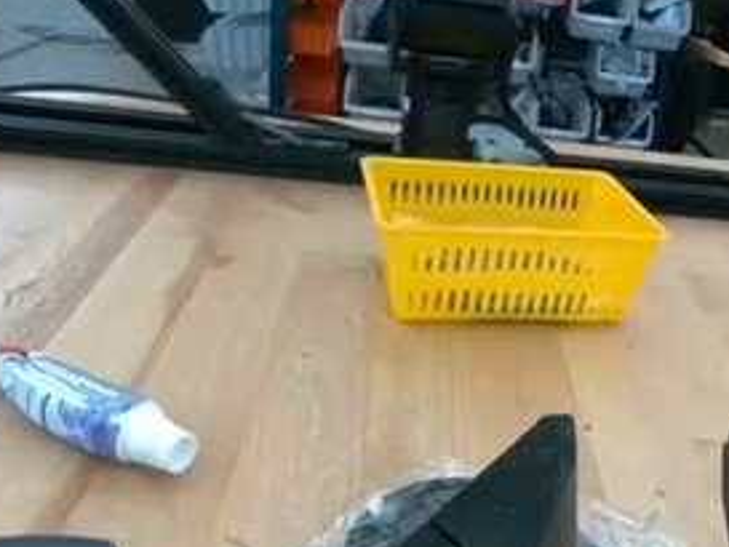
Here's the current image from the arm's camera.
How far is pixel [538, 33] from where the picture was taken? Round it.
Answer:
It's about 196 cm away.
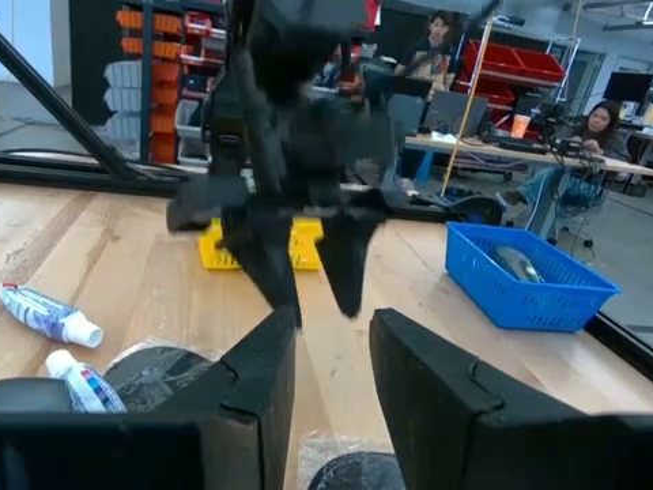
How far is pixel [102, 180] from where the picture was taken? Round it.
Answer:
It's about 58 cm away.
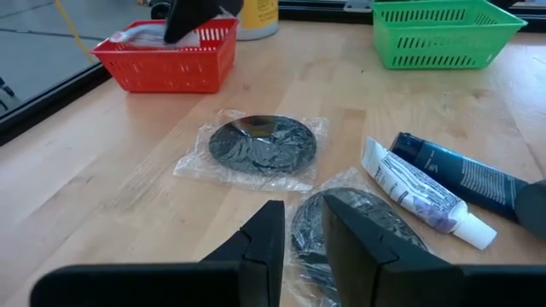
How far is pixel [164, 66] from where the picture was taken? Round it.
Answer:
It's about 31 cm away.
